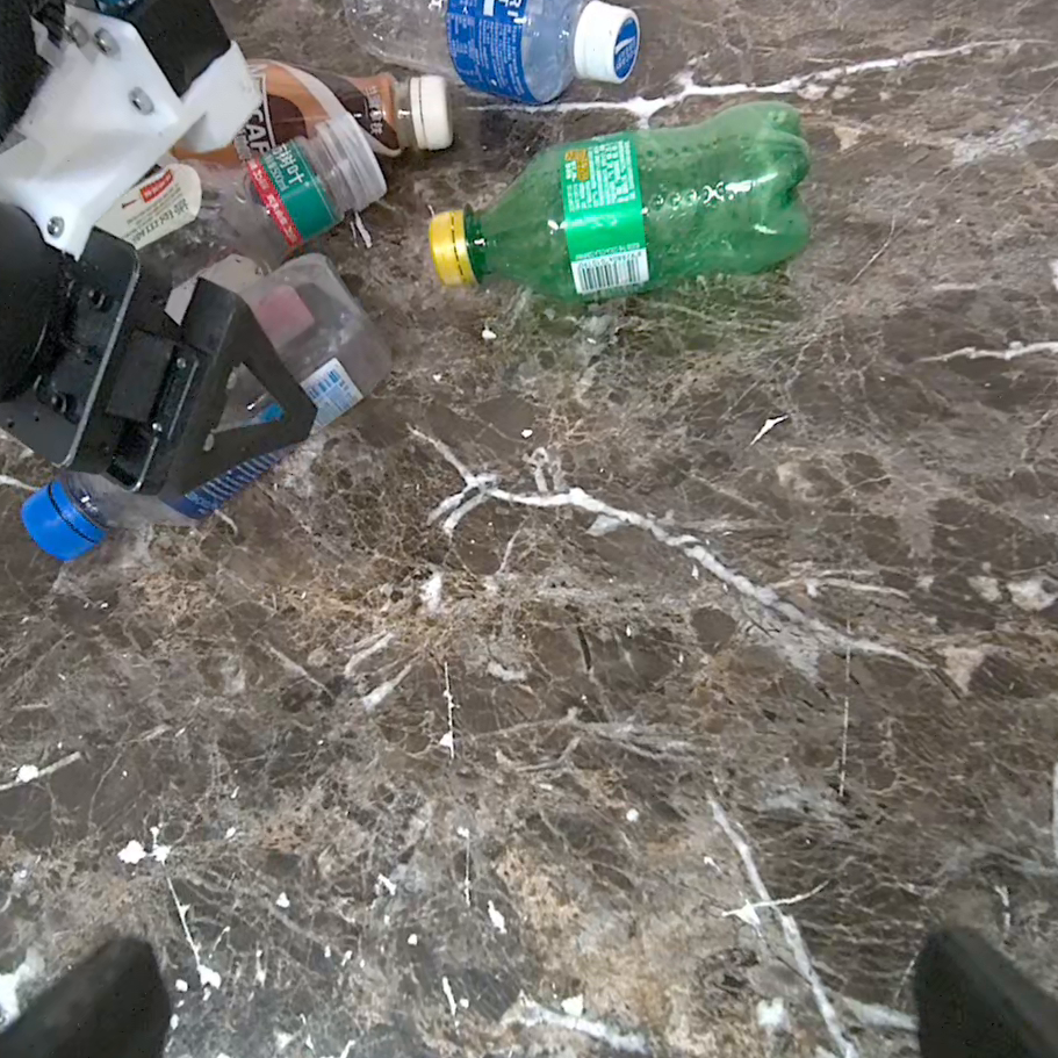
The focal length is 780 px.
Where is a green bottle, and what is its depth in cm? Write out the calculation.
Location: (637, 210)
Edges: (433, 260), (805, 176)
Size in the image = √((805 - 433)² + (260 - 176)²) = 381 px
Actual size ≈ 15.6 cm
Distance from the camera = focal length · actual size / size in the image = 780 · 15.6 / 381 = 31.9 cm
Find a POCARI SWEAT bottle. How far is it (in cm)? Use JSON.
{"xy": [482, 12], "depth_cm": 38.1}
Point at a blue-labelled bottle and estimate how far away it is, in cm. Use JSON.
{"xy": [326, 342], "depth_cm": 34.3}
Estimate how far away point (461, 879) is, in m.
0.274
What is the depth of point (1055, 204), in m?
0.337
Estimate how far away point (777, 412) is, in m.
0.322
